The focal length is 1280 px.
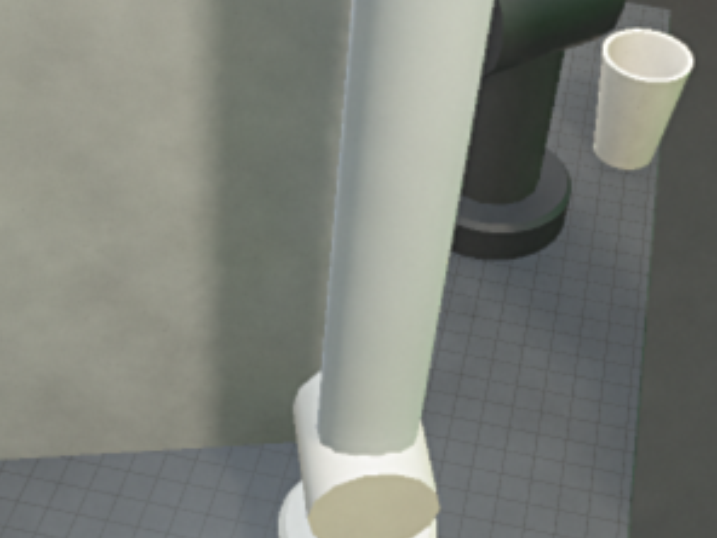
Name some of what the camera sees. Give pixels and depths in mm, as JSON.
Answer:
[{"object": "cup", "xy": [633, 98], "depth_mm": 950}]

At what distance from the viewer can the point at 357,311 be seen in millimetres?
564

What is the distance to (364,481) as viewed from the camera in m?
0.62

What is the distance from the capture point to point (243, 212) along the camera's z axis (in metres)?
0.66

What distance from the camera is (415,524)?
0.66 m

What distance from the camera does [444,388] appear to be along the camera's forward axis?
83.2cm

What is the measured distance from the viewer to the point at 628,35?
98.0cm

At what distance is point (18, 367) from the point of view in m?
0.72

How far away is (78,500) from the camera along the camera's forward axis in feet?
2.48
